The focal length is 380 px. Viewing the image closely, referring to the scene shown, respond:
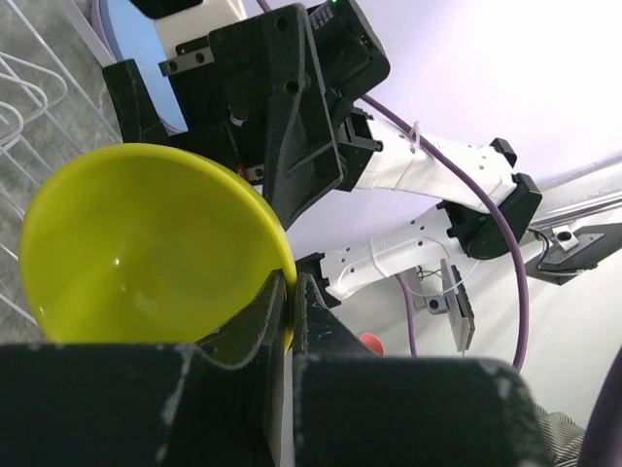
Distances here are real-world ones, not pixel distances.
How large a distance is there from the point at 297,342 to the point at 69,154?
37.3 centimetres

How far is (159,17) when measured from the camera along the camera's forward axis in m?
0.220

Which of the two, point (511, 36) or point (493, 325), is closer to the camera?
point (511, 36)

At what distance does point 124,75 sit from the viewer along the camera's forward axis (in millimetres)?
226

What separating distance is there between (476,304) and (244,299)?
4.046 ft

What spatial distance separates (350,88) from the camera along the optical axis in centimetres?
30.2

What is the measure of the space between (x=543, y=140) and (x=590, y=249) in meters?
0.253

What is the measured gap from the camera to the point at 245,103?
0.227m

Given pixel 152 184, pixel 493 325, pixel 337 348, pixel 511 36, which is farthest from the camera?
pixel 493 325

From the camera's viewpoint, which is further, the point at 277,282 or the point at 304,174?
the point at 304,174

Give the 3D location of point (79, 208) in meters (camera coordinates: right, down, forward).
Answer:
(-0.093, -0.011, 0.152)

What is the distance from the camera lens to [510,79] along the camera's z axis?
73.1cm

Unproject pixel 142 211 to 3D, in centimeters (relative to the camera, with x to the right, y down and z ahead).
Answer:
(-7.7, -1.1, 17.3)

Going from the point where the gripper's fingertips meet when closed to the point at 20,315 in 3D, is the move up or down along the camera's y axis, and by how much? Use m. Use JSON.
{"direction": "down", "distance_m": 0.040}

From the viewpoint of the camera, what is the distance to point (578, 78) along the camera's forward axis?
738mm

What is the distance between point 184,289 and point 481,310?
127.9 cm

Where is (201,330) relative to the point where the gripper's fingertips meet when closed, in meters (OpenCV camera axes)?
(-0.046, 0.028, 0.034)

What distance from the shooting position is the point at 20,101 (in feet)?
1.066

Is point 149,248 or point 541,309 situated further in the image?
point 541,309

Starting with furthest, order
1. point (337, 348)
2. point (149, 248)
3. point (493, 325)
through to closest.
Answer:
point (493, 325)
point (149, 248)
point (337, 348)

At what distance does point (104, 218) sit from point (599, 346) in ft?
5.644

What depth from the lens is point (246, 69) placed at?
0.217 m

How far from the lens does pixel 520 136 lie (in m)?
0.814

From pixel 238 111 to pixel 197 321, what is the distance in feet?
0.414

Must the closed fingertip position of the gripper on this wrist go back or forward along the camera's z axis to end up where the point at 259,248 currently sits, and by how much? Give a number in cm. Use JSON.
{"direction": "forward", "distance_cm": 2.2}

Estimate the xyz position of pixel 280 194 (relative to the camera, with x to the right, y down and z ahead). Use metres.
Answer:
(-0.015, -0.021, 0.190)

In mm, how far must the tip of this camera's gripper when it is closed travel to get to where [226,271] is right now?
50
